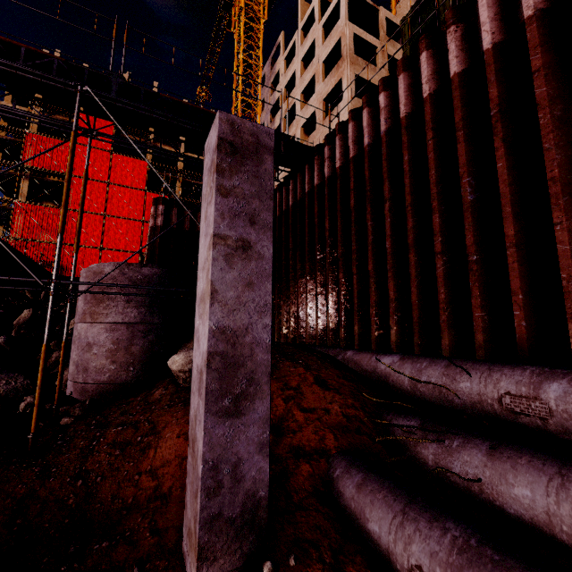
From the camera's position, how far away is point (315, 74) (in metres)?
28.3

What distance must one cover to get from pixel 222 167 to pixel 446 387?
11.4ft

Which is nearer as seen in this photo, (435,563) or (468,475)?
(435,563)

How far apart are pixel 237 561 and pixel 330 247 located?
6123mm

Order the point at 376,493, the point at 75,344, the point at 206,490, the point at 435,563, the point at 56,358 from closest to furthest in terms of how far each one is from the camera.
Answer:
the point at 435,563 → the point at 206,490 → the point at 376,493 → the point at 75,344 → the point at 56,358

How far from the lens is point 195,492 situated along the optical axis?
2379mm

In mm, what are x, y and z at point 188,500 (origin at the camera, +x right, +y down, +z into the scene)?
(-890, 1955, 2602)

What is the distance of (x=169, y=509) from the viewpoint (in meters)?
3.29

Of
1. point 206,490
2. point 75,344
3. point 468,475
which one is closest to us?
point 206,490

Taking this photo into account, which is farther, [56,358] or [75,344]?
[56,358]

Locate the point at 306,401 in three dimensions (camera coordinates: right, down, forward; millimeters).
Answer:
(295, 1699, 4199)

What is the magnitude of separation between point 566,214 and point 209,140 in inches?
160

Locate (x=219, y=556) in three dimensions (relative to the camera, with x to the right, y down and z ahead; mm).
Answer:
(-526, 2134, 2258)

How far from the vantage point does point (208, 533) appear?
224 centimetres

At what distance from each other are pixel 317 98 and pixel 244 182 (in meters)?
29.9

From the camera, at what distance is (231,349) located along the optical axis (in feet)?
8.27

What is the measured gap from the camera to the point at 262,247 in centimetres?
279

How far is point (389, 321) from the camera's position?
5477 millimetres

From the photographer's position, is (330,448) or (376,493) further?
(330,448)

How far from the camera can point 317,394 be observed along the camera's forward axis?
4.29 metres

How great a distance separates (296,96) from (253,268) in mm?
35363

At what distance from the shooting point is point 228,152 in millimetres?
2758

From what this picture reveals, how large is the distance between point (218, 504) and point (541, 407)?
3061 mm
